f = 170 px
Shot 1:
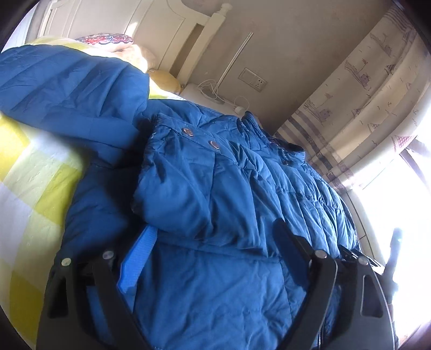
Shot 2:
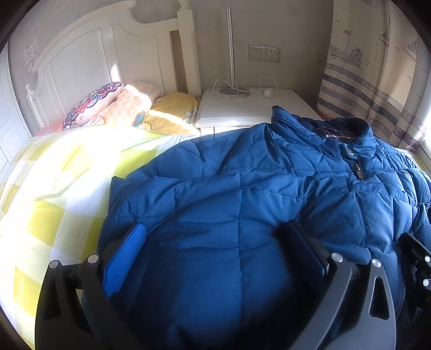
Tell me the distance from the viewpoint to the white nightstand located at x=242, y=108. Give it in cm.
61.7 cm
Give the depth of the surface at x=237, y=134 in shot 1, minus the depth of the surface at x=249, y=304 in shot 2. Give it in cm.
20.6 cm
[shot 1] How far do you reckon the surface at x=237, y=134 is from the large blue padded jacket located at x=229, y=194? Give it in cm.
17.7 cm
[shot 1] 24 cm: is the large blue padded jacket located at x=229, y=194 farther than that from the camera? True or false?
False
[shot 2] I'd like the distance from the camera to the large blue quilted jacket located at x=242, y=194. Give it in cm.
12.1 cm
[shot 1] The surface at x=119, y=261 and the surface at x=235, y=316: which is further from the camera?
The surface at x=235, y=316
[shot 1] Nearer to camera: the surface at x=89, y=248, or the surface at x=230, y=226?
The surface at x=89, y=248
